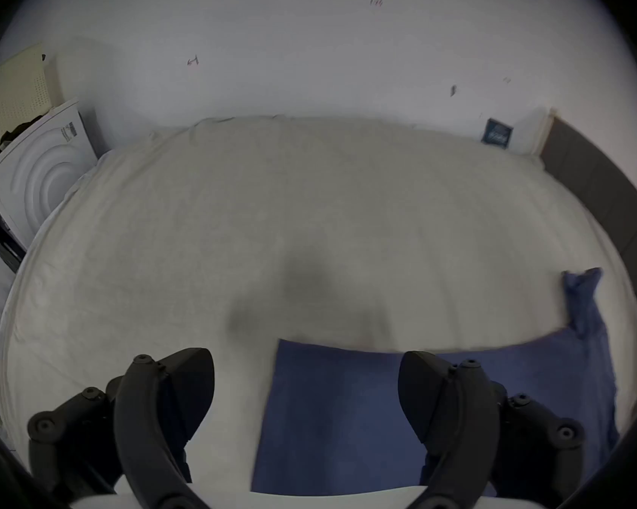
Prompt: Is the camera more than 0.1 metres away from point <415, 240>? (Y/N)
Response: Y

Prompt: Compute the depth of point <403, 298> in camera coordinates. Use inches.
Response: 8.1

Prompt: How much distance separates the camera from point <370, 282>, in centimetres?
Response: 21.6

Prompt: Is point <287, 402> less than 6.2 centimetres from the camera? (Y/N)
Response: N

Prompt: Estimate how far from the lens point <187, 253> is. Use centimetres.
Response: 22.7

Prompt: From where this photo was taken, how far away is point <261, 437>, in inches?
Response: 4.9

